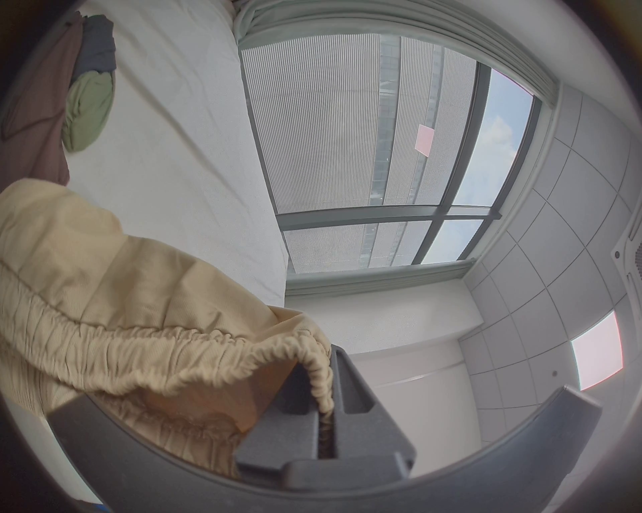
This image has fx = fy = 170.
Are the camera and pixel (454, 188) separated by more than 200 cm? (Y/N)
N
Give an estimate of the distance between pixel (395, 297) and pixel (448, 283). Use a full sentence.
Pixel (395, 297) and pixel (448, 283) are 96.5 cm apart.
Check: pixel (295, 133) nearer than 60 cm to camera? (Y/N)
N
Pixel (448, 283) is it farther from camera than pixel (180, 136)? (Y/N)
Y
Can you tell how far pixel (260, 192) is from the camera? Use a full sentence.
The depth at pixel (260, 192) is 100.1 cm.
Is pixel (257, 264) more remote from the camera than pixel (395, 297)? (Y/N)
N
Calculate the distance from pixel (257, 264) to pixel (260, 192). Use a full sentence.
In the real scene, pixel (257, 264) and pixel (260, 192) are separated by 45.9 cm, point to point.
